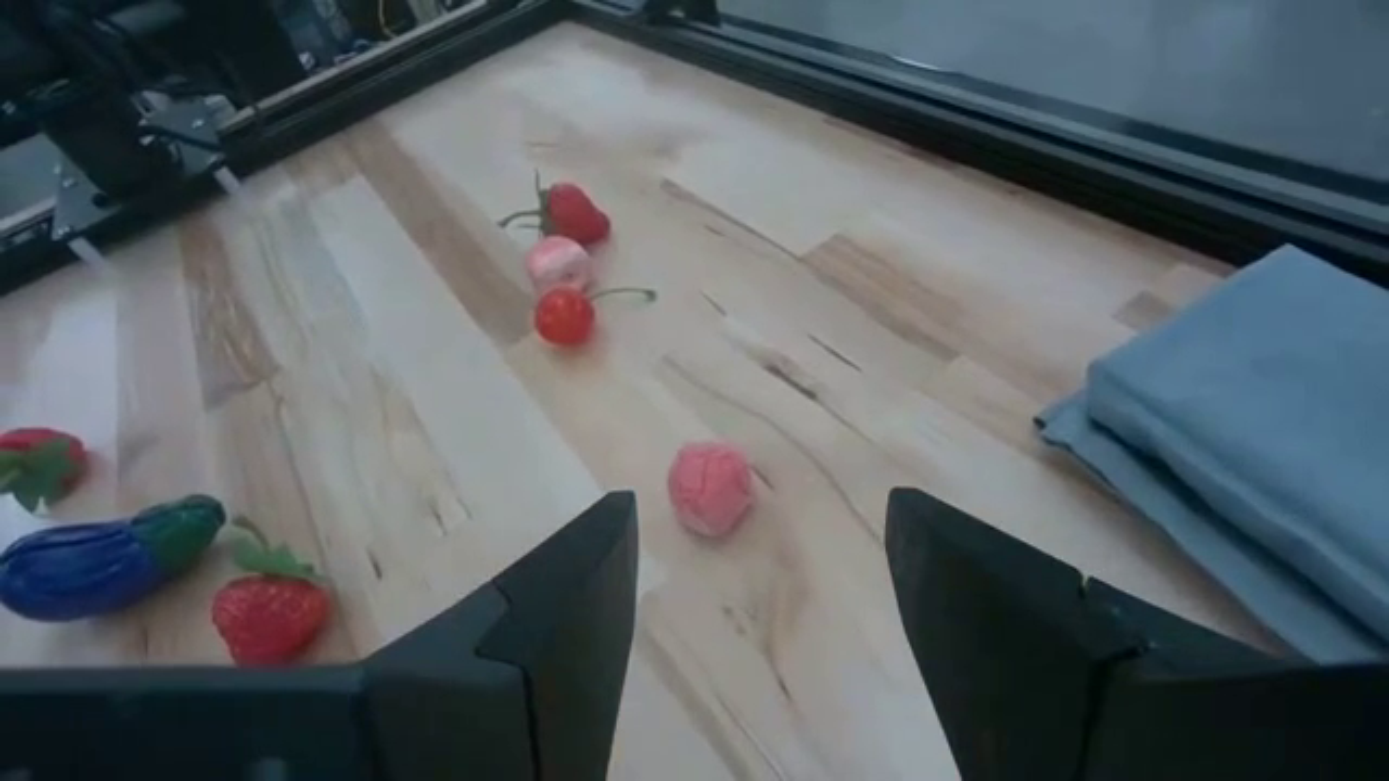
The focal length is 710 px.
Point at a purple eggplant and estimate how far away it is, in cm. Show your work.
Location: (83, 567)
Edge pixels: (105, 524), (124, 606)
Apparent size = √((124 − 105)² + (606 − 524)²) = 84 px
Real size ≈ 3.1 cm
Depth = focal length × real size / apparent size = 710 × 3.1 / 84 = 26.2 cm
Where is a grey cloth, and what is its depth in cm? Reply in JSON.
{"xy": [1227, 421], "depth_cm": 18.5}
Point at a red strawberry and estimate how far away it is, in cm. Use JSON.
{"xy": [576, 220], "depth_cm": 35.1}
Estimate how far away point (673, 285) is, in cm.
32.4
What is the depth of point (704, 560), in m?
0.223
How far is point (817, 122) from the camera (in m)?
0.394
